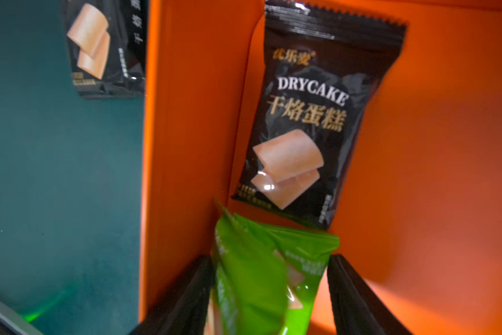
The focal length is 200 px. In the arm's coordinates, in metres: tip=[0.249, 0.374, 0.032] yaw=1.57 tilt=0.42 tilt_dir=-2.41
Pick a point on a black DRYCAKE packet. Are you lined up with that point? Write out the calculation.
Black DRYCAKE packet: pixel (306, 121)
Going straight down, the gripper lands at: (262, 270)
Offset right in the image: about 0.018 m
Offset up in the image: about 0.066 m
Image right, in the arm's axes = (cos(yaw), sin(yaw)) = (cos(1.57), sin(1.57)) = (0.001, 1.000)
Image up, in the arm's axes = (-sin(yaw), cos(yaw)) = (-1.000, 0.001)
Move = offset right * image right + offset up * image up = 0.018 * (0.001, 1.000) + 0.066 * (-1.000, 0.001) = (-0.066, 0.018) m
Goal = tip + move = (0.249, 0.374) + (-0.066, 0.018) = (0.183, 0.392) m
Length of the move = sqrt((-0.066)^2 + 0.018^2) = 0.068 m
Lined up (within 0.02 m)? 0.068 >= 0.02, so no
